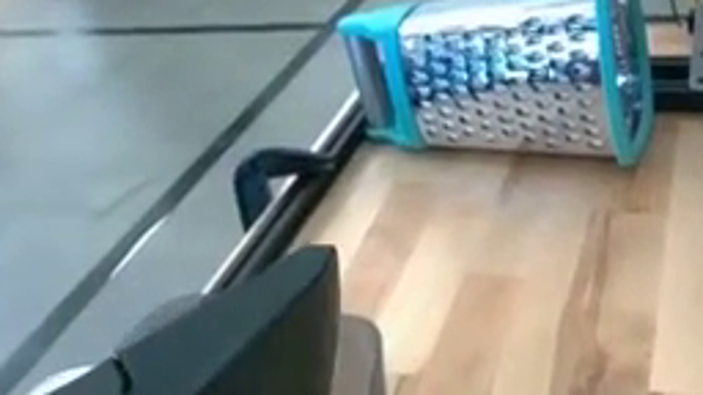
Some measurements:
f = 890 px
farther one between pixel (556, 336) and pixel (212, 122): Pixel (212, 122)
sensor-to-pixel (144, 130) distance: 9.5 feet
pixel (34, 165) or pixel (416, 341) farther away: Pixel (34, 165)
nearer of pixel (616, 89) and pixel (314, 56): Pixel (616, 89)
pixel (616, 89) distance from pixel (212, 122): 7.6 feet
